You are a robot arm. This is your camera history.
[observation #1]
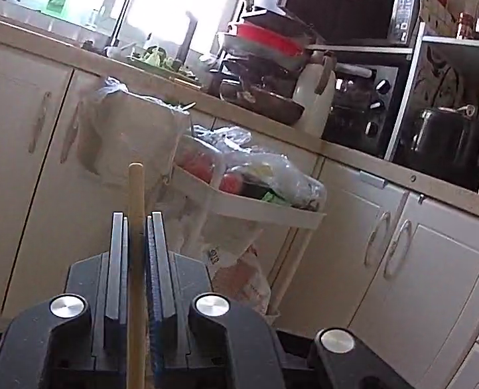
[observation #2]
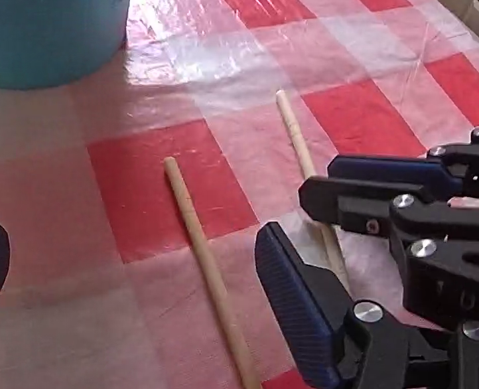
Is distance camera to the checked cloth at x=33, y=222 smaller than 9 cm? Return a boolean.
false
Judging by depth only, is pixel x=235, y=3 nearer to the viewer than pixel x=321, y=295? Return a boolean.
false
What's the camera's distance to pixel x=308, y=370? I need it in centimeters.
8.6 cm
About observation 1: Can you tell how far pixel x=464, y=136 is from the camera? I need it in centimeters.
109.1 cm
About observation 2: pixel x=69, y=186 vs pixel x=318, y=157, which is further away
pixel x=318, y=157
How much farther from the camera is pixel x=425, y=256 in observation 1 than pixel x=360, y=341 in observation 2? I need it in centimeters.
81.5 cm
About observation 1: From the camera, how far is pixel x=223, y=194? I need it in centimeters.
78.8 cm
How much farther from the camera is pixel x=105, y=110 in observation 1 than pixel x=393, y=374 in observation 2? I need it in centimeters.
72.1 cm
